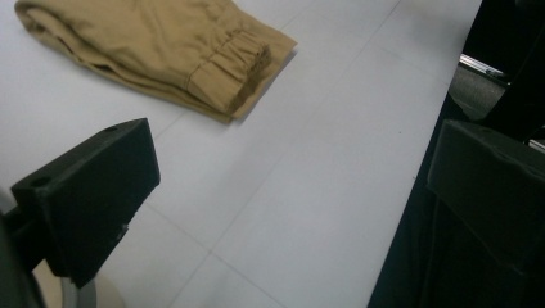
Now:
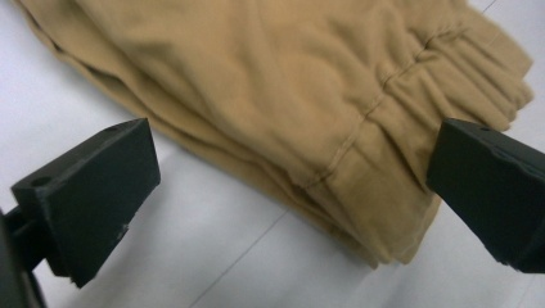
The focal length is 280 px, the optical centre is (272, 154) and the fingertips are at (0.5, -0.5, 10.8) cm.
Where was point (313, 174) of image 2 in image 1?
[185, 78]
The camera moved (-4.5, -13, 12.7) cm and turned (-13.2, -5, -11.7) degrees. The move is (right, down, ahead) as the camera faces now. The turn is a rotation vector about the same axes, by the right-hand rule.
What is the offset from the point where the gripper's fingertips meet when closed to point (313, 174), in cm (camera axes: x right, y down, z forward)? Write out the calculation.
In image 1: (185, 78)
Lens distortion: small
With the camera's turn undone = (185, 78) rotated by (13.2, 5, 11.7) degrees = (229, -10)
Parallax in y = -10 − 174 = -184 px
Pixels from centre = -10 − 154 = -164 px
Depth = (focal length × move down − pixels from centre × move ahead) / parallax = (280 × (-13) − (-164) × 12.7) / (-184) = (-3640 − (-2082.8)) / (-184) = -1557.2 / (-184) = 8.5 cm
Right of the camera = (x − centre x) × depth / focal length = (313 − 272) × 8.5 / 280 = 1.2 cm
Down from the camera = (y − centre y) × depth / focal length = (174 − 154) × 8.5 / 280 = 0.6 cm
Offset = (right, down, depth) − fingertips = (1.2, 0.6, 8.5) − (0.5, -0.5, 10.8) = (0.7, 1.1, -2.3) cm
Is that point where the fingertips would close? maybe
